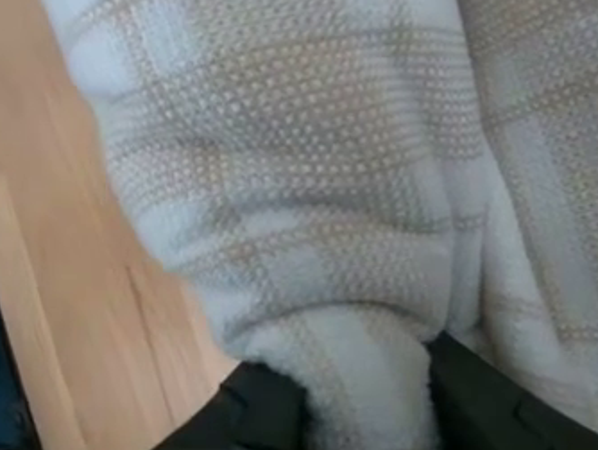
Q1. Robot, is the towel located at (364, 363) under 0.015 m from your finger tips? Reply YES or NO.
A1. NO

